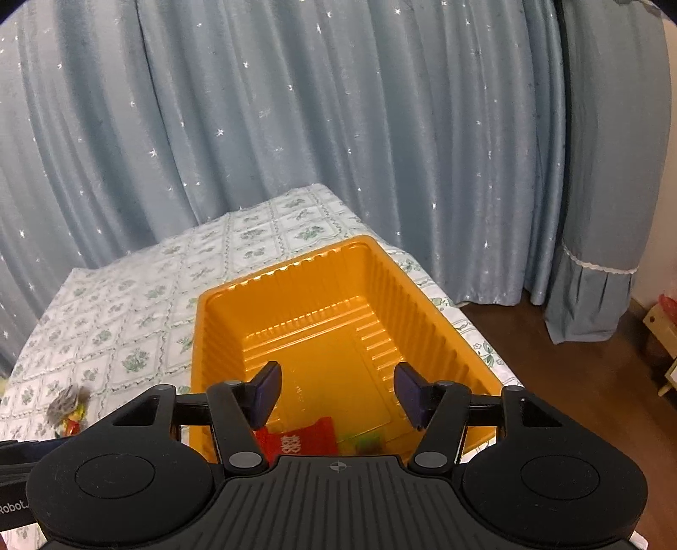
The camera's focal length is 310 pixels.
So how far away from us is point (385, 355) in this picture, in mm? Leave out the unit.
306
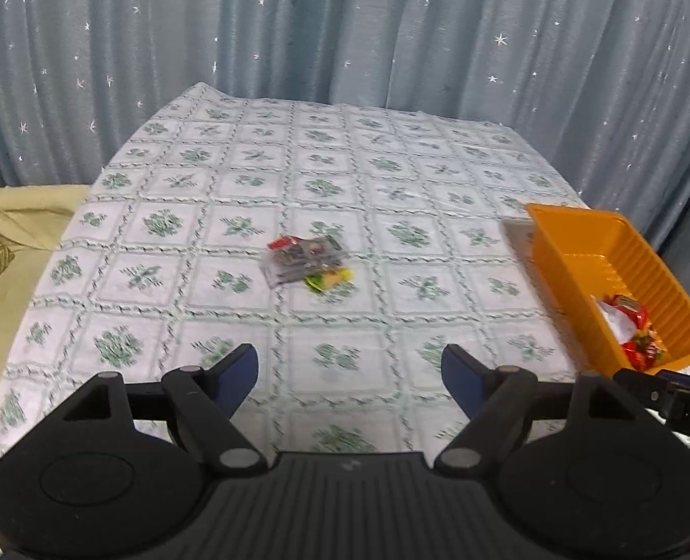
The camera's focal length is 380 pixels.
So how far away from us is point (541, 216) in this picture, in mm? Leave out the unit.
439
